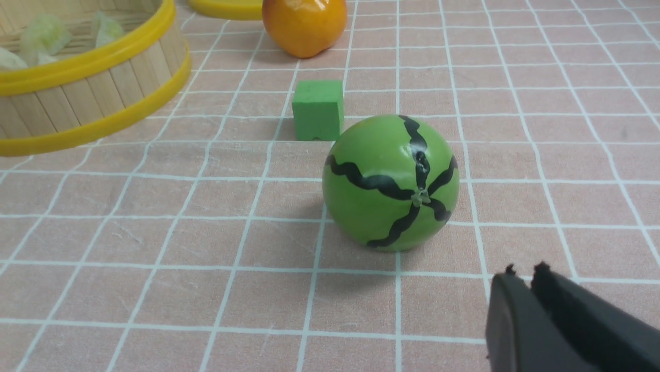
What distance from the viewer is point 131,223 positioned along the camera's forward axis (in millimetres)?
310

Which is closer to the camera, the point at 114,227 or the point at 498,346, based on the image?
the point at 498,346

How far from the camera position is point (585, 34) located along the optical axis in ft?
1.494

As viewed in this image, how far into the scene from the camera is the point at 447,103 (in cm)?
38.7

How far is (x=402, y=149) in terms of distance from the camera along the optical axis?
23.0 cm

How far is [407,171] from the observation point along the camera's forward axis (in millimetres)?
228

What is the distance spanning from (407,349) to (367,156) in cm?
9.7

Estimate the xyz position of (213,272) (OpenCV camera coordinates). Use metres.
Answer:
(-0.074, 0.046, 0.275)

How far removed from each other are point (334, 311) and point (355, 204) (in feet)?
0.198

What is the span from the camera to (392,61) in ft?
1.454

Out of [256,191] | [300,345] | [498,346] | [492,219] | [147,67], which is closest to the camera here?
[498,346]

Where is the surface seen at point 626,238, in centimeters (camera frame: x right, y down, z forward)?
(16.7, 2.5, 27.4)

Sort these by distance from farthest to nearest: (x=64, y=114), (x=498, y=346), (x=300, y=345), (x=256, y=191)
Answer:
(x=64, y=114) > (x=256, y=191) > (x=300, y=345) > (x=498, y=346)

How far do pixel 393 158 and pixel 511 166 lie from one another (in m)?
0.134

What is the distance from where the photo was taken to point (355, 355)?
0.760ft

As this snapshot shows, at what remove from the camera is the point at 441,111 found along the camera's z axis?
378 millimetres

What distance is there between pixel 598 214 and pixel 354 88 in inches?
8.64

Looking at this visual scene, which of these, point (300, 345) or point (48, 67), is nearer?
point (300, 345)

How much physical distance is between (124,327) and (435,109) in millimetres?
272

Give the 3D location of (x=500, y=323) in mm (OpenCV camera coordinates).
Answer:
(31, 25, 91)

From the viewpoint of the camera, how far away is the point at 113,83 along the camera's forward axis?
36.8 centimetres

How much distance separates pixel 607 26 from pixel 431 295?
374 mm

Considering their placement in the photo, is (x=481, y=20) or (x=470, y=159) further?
(x=481, y=20)
